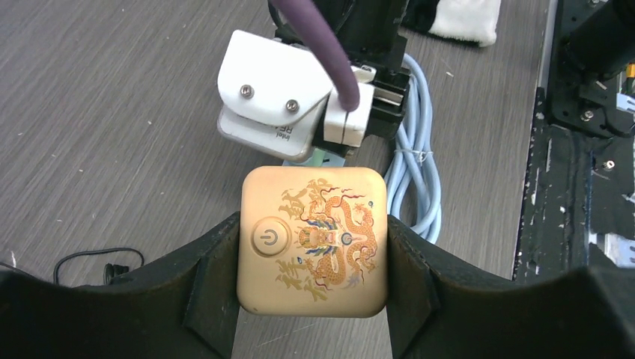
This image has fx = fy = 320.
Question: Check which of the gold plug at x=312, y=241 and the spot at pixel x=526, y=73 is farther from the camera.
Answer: The spot at pixel x=526, y=73 lies farther out.

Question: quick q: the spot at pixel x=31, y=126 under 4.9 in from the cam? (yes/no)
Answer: No.

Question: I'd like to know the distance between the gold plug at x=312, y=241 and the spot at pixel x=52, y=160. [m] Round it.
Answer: Best guess: 0.27 m.

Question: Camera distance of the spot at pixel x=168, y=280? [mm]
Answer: Its depth is about 73 mm.

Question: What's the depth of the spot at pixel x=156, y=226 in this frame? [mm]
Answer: That's 258 mm.

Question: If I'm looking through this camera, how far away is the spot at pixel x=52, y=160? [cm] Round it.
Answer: It's about 27 cm away.

